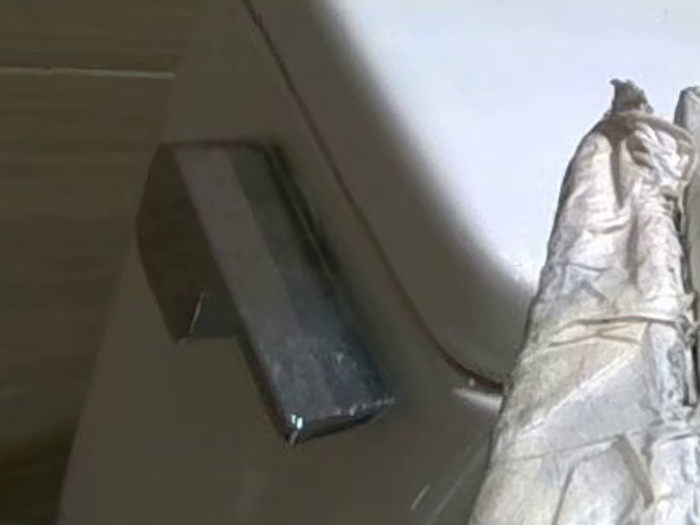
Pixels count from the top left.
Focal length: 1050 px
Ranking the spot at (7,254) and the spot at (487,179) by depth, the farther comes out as the spot at (7,254).
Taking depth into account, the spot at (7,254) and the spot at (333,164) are 34.5 cm apart.
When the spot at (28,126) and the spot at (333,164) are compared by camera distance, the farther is the spot at (28,126).
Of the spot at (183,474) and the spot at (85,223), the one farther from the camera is the spot at (85,223).
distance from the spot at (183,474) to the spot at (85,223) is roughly 23.6 cm
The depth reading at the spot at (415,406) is 22.8 cm.
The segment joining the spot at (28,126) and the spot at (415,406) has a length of 31.5 cm.
